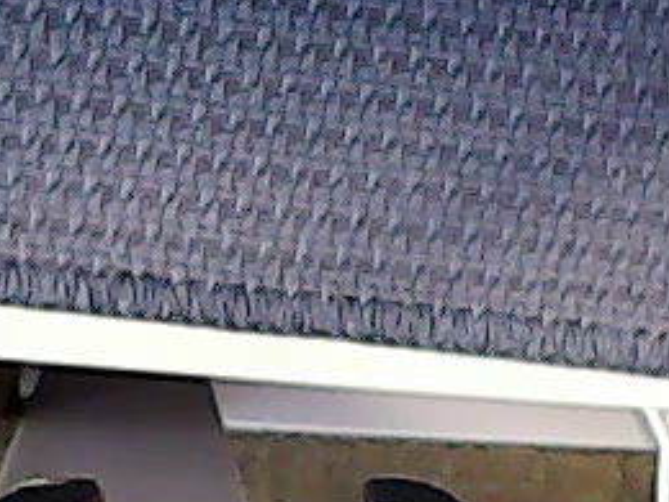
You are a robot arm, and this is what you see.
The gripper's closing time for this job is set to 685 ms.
Report the depth value at the blue textured strip near (99, 24). Roughly is fine.
34 centimetres
How far is point (418, 366) away from the blue textured strip near (99, 24)? Roughly is fine.
10 centimetres
how far away is point (93, 153) from the camera in this shot
Roughly is fine.
35 centimetres
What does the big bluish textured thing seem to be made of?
Woven or knitted fabric
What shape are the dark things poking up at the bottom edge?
Rounded at the top
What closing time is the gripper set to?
The gripper's closing time is set to 685 ms.
How much distance separates the camera from point (523, 199)? Roughly is fine.
36 centimetres
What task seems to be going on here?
Unclear, perhaps handling woven material
